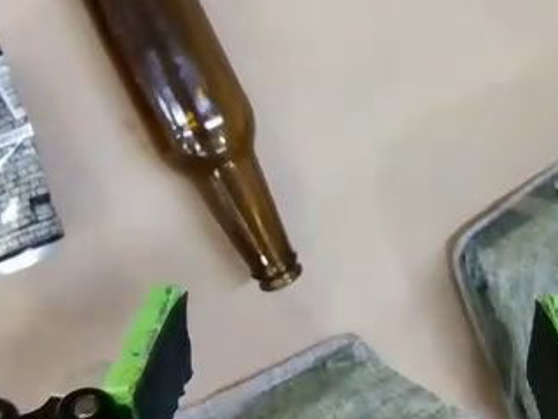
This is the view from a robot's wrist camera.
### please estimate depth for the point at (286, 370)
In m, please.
0.370 metres.

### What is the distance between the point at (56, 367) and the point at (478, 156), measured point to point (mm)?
297 millimetres.

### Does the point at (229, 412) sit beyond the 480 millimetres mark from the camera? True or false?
False.

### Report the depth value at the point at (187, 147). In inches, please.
12.0 inches.

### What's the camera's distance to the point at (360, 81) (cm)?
37.7 centimetres.

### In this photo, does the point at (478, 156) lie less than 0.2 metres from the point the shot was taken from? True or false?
False.

